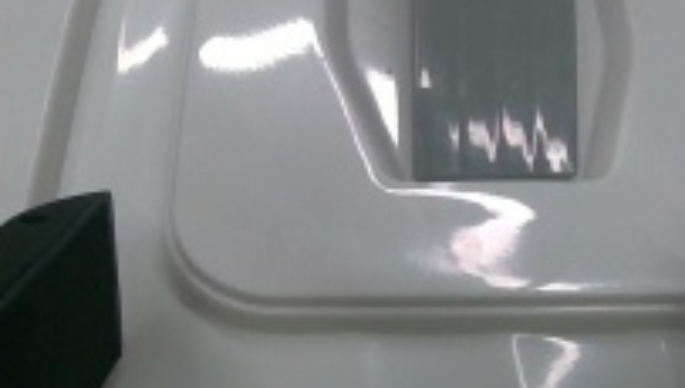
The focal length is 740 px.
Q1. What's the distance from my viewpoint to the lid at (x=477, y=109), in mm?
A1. 143 mm.

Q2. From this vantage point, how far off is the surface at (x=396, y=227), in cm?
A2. 12.8 cm.

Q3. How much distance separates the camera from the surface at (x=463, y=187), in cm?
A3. 13.6 cm.

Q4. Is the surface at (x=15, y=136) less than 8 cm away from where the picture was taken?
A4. No.

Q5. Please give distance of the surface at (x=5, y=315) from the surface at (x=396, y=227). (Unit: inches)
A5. 2.9 in.

